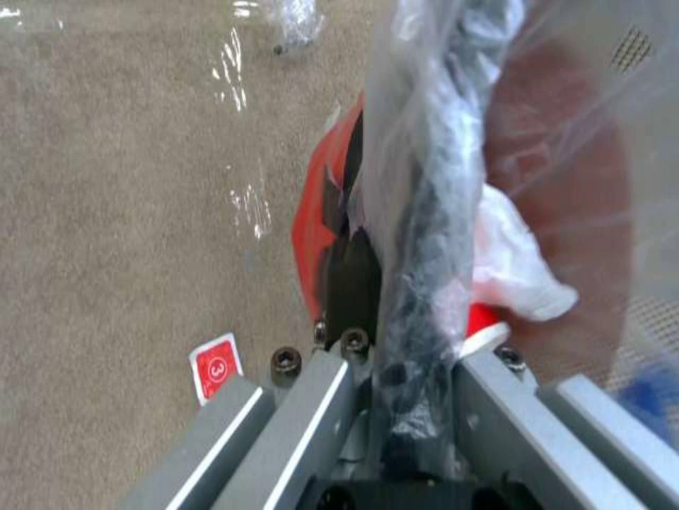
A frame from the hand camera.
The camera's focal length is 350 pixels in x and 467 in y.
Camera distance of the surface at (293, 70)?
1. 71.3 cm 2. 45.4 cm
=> 2
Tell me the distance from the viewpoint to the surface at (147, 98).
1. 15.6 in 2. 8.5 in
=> 1
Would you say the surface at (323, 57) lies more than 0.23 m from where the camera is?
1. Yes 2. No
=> 1
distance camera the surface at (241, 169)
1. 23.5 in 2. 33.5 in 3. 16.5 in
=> 3
